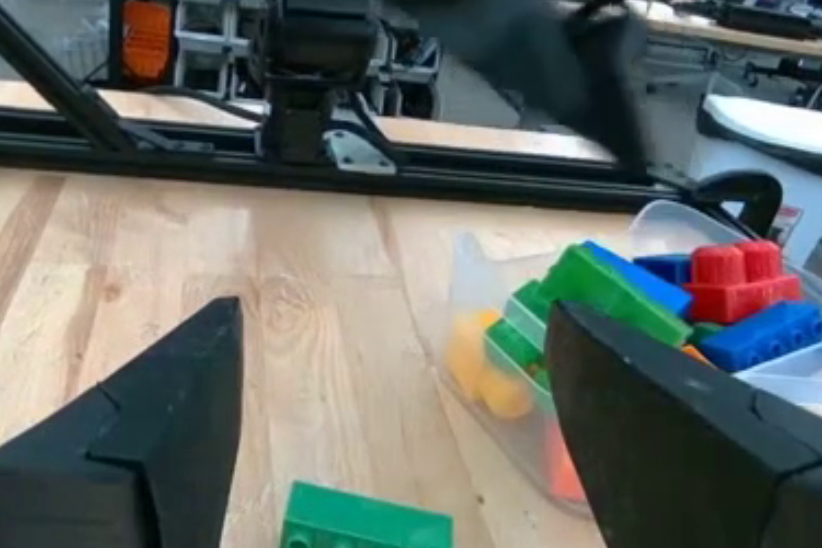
Query: How much further along its pointing direction must the tool tip go to reach the level of the green brick located at (581, 279)? Report lengths in cm. Answer in a sentence.
Result: To be level with the green brick located at (581, 279), the gripper must still advance 21.5 centimetres.
Query: Along the gripper's forward direction, how far do the fingertips have left to the blue brick located at (674, 299)? Report lengths in cm. Answer in a sentence.
Result: Only counting the approach direction, the blue brick located at (674, 299) is forward of the fingertip plane by 20.8 centimetres.
Query: Should the end effector go left or right so it's aligned with the green brick located at (581, 279)? Answer in a sentence.
Result: Relative to my fingers, the green brick located at (581, 279) is on my right.
